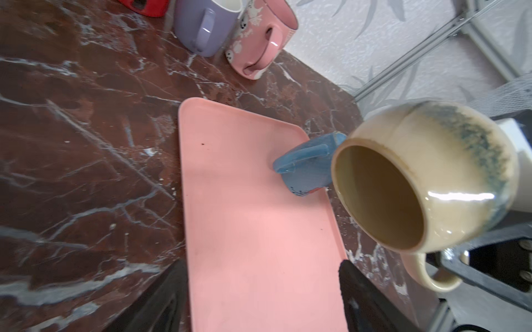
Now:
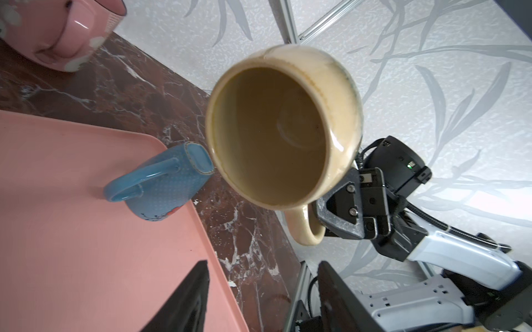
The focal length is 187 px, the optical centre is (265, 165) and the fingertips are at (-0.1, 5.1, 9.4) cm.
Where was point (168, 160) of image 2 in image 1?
[319, 145]
